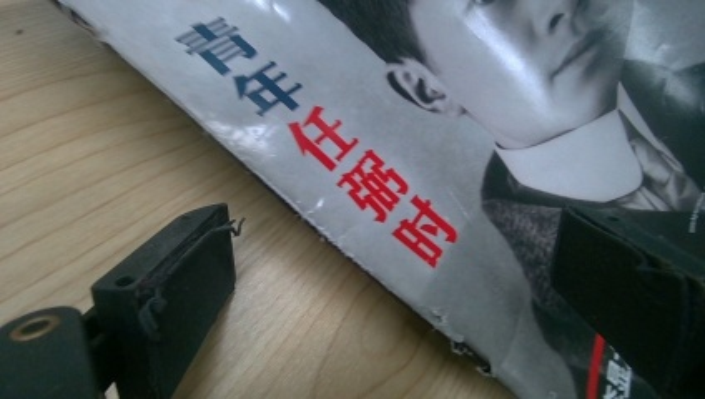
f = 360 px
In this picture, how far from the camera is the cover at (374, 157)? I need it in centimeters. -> 9.8 centimeters
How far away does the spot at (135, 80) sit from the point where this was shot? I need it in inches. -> 4.9 inches
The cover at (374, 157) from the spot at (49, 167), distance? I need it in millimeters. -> 92 millimeters
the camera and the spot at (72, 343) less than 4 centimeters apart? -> no
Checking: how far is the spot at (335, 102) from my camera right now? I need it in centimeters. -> 9.9 centimeters
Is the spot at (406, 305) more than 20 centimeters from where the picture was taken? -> no
